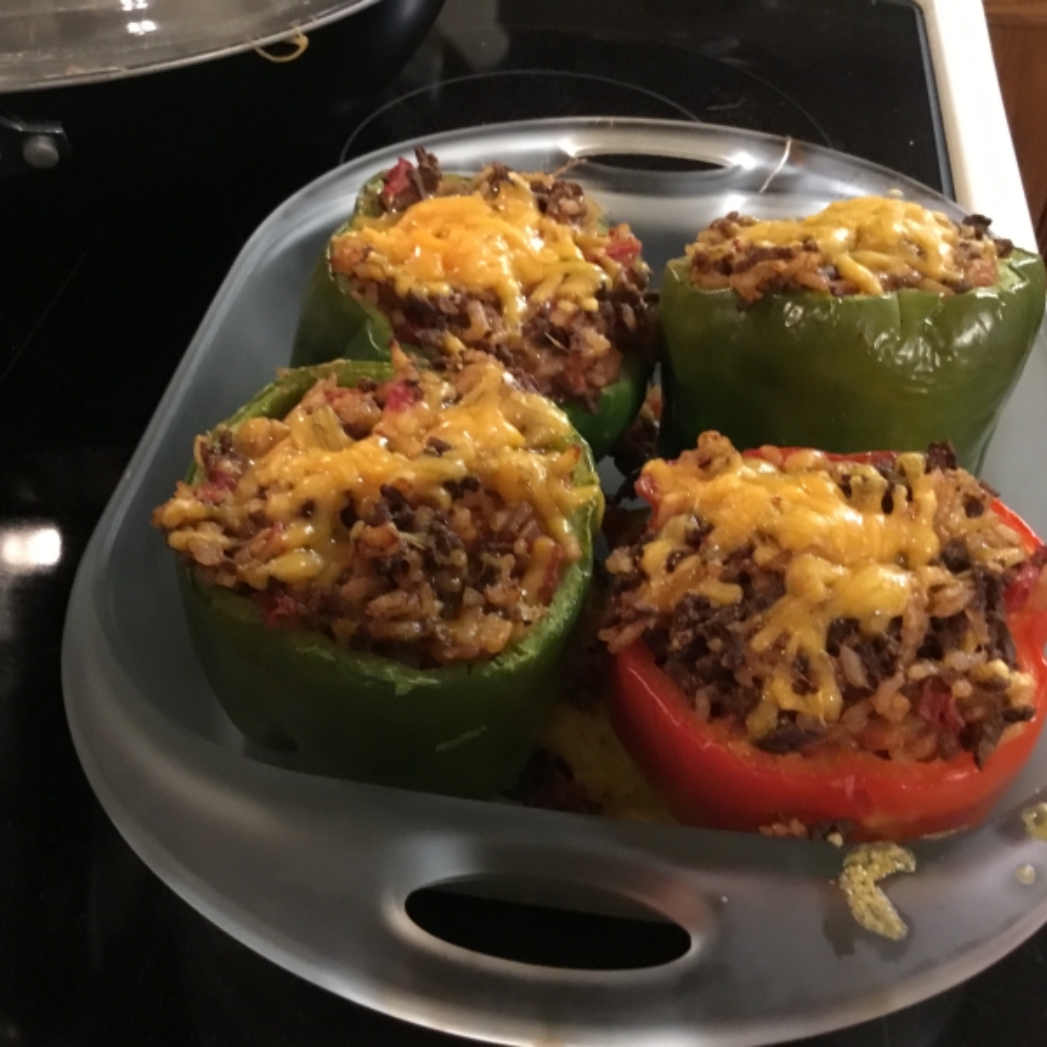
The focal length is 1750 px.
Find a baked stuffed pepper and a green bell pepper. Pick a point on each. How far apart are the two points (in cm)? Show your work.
Baked stuffed pepper: at (388, 567), depth ~ 36.4 cm
Green bell pepper: at (381, 690), depth ~ 36.6 cm
Offset across the image ~ 2.6 cm
Depth offset = 36.6 - 36.4 = 0.2 cm
Total distance = sqrt(offset across the image**2 + depth offset**2) = sqrt(2.6**2 + 0.2**2) = 2.6 cm
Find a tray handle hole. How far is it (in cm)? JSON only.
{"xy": [548, 922], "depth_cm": 38.7}
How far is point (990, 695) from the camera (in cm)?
36.6
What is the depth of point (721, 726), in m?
0.375
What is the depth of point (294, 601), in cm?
36.9
